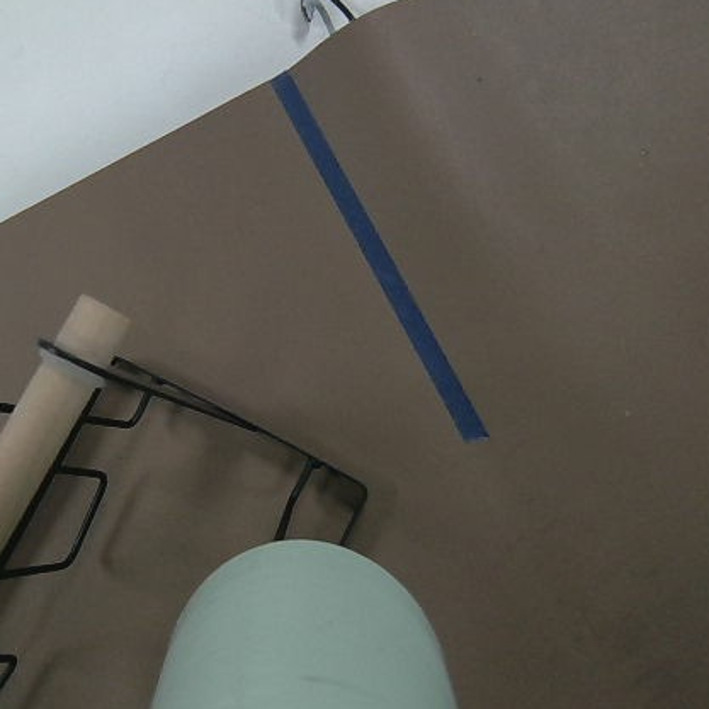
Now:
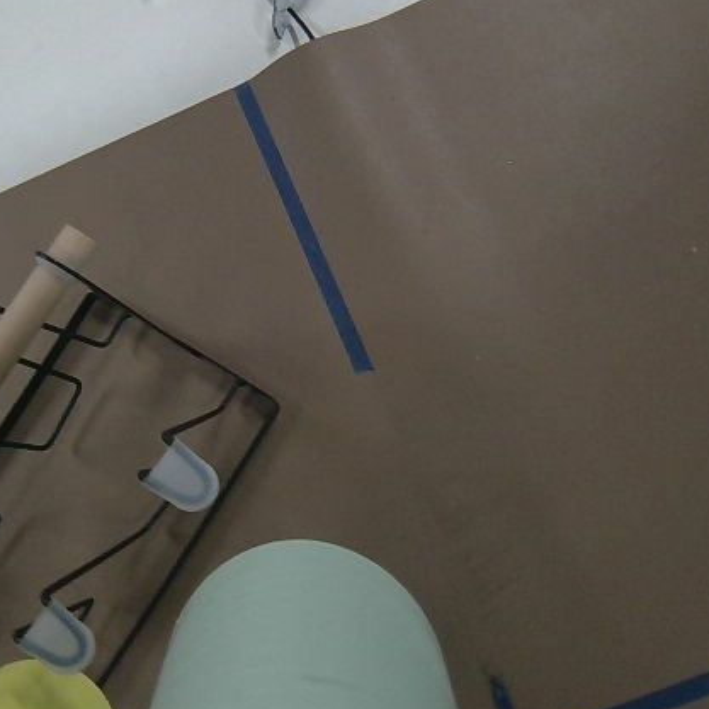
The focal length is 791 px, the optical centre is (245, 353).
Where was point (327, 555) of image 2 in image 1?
moved
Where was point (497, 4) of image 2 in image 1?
out of view
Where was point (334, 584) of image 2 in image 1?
moved
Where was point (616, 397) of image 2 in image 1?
out of view
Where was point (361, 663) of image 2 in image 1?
moved
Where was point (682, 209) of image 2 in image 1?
out of view
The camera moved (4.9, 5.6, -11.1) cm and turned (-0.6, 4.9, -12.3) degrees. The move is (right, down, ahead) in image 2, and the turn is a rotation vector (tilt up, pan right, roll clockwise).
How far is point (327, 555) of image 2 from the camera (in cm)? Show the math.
Same point in image 1: it moved, so can't triangulate
Estimated depth ≈ 18.1 cm
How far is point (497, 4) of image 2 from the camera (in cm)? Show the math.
Same point in image 1: out of view, so can't triangulate
Estimated depth ≈ 48.4 cm
